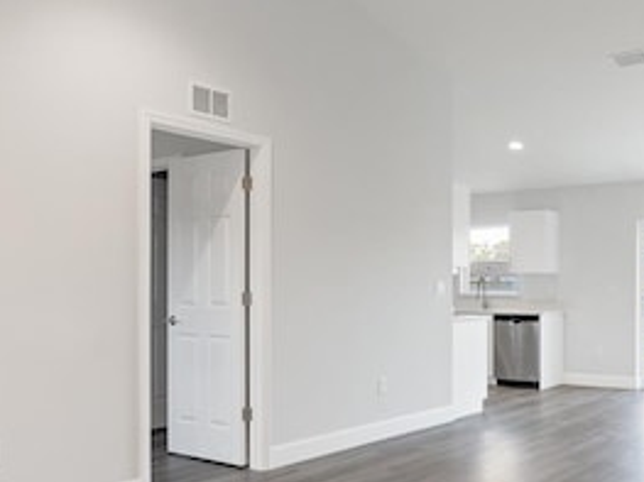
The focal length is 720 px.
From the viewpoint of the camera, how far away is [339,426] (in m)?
5.10

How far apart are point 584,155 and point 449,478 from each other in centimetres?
467

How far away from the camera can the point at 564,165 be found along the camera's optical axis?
26.5ft

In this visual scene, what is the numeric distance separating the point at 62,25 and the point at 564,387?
6.64 meters

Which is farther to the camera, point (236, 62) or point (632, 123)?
point (632, 123)

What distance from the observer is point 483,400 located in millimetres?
6816

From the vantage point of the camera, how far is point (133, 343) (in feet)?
13.4

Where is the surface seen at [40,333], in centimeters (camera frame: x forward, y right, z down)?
(377, -130, 46)

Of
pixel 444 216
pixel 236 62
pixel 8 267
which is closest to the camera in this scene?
pixel 8 267

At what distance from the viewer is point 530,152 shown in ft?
25.9

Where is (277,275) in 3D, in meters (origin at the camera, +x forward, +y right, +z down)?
(4.80, -0.25, 0.23)

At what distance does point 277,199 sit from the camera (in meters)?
4.85

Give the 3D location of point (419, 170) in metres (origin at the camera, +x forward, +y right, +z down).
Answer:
(5.87, 0.82, -0.57)

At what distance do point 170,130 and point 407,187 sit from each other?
79.7 inches

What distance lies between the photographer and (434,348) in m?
5.92

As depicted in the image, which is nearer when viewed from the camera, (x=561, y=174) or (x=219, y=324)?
(x=219, y=324)

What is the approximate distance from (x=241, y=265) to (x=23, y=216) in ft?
4.65

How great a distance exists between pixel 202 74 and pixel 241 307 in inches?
56.1

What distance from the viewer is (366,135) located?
545 centimetres

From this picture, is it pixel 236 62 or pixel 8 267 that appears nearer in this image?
pixel 8 267

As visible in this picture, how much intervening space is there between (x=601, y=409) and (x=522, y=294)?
9.51 ft

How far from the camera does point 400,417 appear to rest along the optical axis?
555 cm

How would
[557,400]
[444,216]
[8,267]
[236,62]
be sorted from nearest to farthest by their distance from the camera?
1. [8,267]
2. [236,62]
3. [444,216]
4. [557,400]
